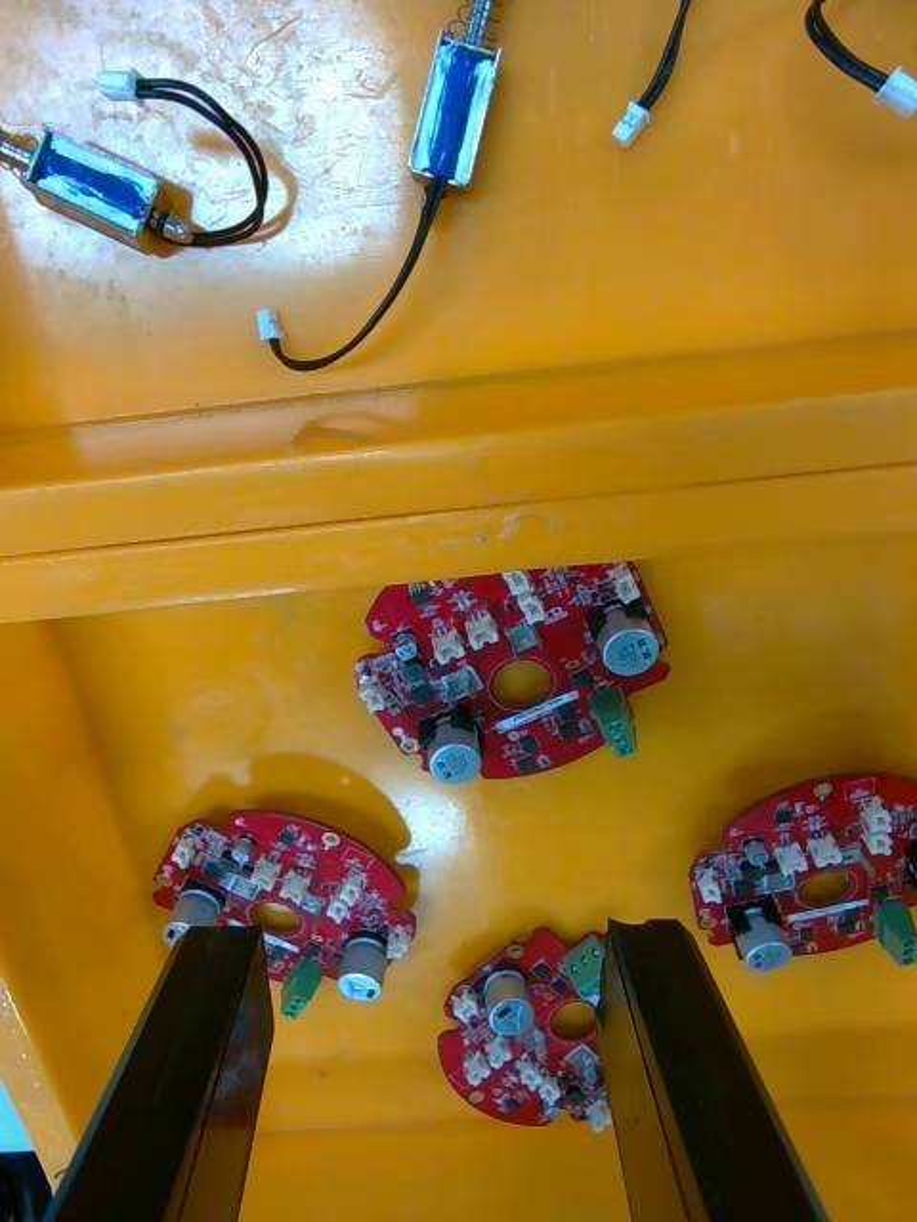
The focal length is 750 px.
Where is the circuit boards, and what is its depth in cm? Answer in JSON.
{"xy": [512, 673], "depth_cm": 23.6}
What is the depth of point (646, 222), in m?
0.194
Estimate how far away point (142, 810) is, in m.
0.266
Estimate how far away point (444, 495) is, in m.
0.155
